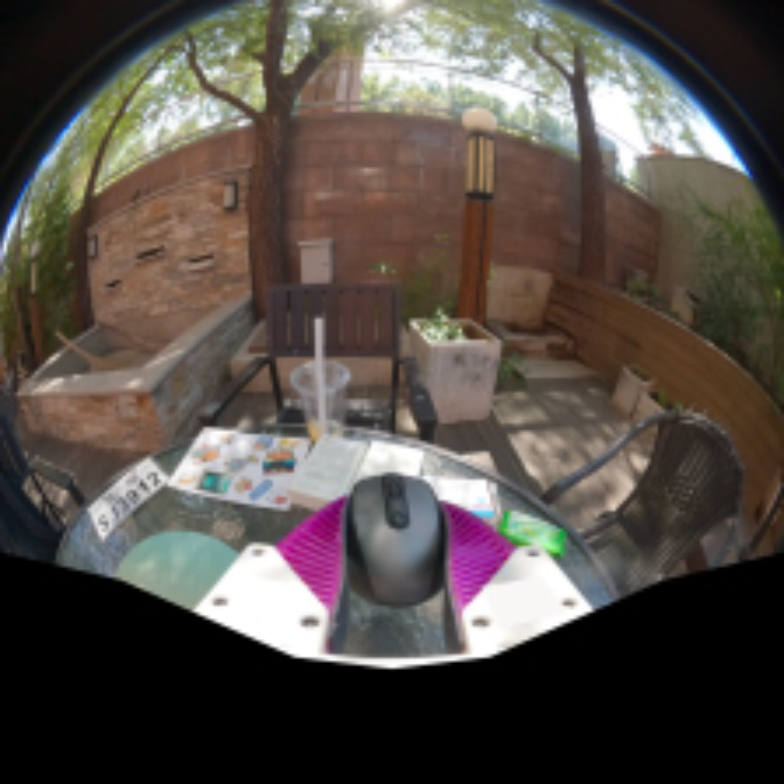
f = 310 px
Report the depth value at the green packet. approx. 13 inches
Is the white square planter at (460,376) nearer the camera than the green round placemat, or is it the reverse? the green round placemat
